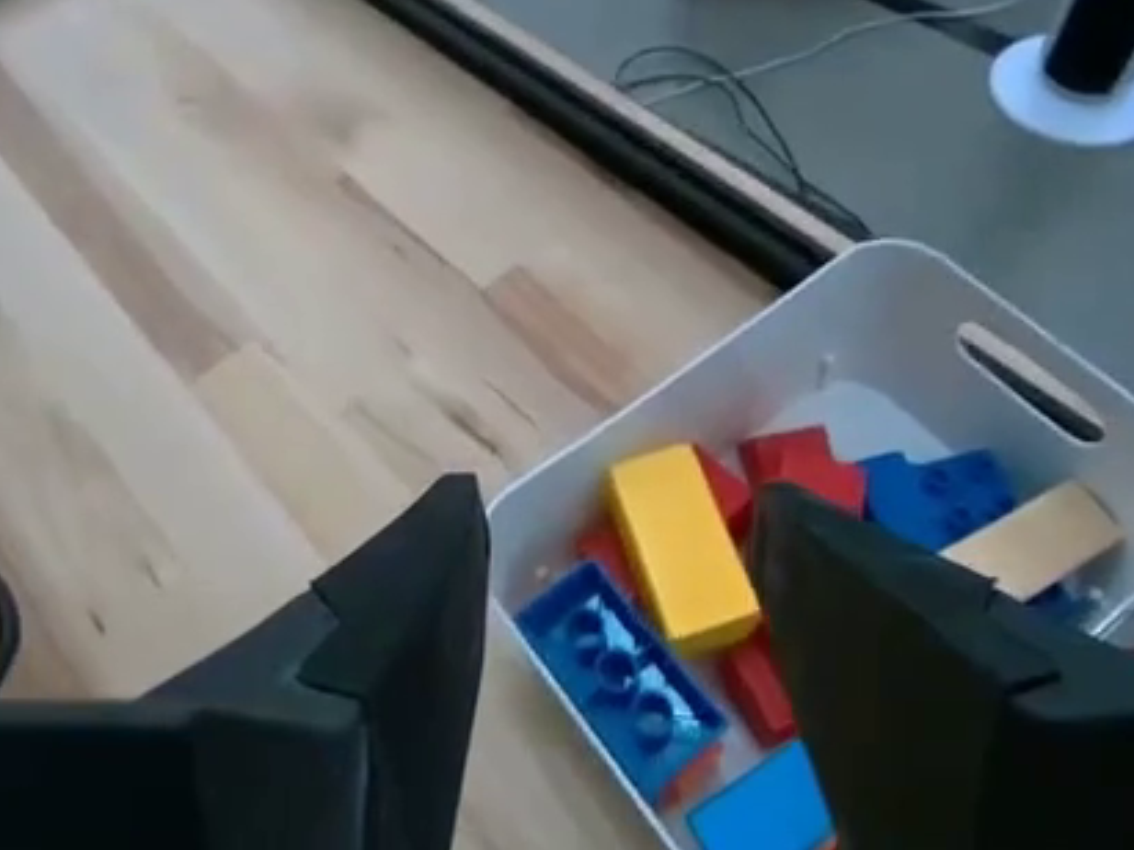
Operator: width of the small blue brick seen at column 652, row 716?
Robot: 31mm.
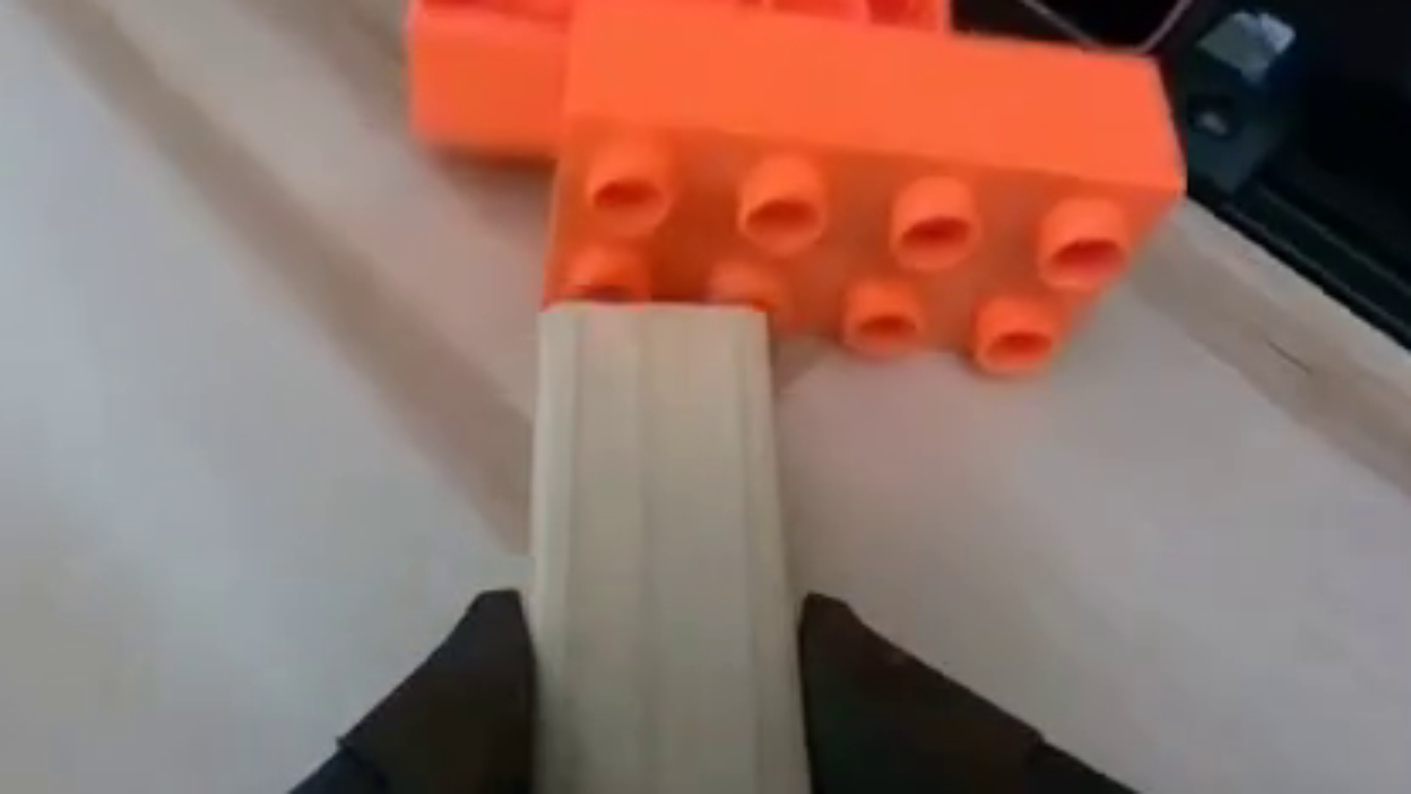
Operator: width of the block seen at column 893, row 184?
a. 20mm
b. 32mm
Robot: b
